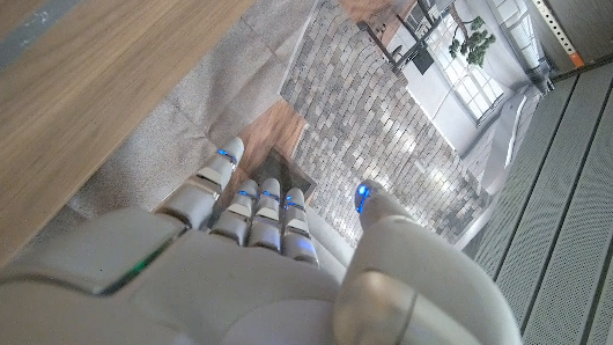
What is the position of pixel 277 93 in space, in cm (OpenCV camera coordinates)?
(-6.2, -15.4, 55.4)

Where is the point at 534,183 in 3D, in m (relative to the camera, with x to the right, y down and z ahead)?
(1.361, 0.063, 1.490)

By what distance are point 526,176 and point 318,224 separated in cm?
168.0

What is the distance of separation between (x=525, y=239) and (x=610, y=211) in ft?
1.109

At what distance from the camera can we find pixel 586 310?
0.982 metres

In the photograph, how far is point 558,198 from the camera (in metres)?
1.343

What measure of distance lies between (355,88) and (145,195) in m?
0.495

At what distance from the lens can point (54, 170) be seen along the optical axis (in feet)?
1.076

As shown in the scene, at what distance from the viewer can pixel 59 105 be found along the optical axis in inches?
10.54

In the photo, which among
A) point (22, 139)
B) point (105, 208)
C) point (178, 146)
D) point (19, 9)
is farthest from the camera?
point (178, 146)

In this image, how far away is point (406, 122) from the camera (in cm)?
68.3

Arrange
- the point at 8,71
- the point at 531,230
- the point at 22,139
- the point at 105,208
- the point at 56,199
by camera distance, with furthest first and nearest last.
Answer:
the point at 531,230, the point at 105,208, the point at 56,199, the point at 22,139, the point at 8,71

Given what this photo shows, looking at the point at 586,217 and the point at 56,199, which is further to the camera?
the point at 586,217

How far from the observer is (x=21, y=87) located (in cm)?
22.1

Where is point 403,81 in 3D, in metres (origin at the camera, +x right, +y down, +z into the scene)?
(0.261, -0.224, 0.695)

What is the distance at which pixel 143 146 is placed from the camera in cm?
45.0

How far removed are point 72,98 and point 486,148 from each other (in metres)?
0.952

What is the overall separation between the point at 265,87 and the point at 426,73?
472mm

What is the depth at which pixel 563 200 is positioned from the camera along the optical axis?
4.314 ft

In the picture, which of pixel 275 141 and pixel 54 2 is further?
pixel 275 141

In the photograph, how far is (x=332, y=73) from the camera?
61.6 cm

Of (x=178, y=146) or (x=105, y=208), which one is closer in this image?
(x=105, y=208)

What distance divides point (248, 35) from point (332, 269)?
48.9 centimetres
